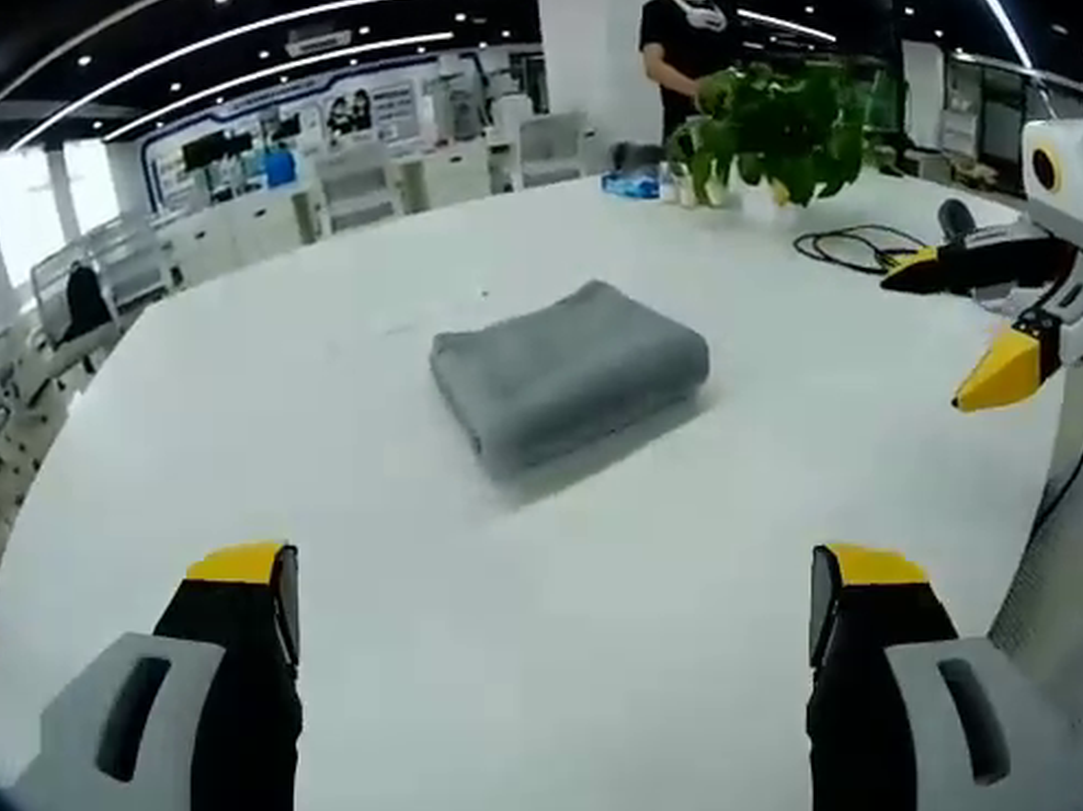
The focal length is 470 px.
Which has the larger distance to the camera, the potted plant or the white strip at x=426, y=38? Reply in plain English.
the white strip
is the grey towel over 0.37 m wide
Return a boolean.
false
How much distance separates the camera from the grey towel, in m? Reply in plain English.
It's 0.331 m away.
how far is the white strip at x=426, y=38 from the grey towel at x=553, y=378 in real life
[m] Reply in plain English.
About 6.756 m, straight-line.
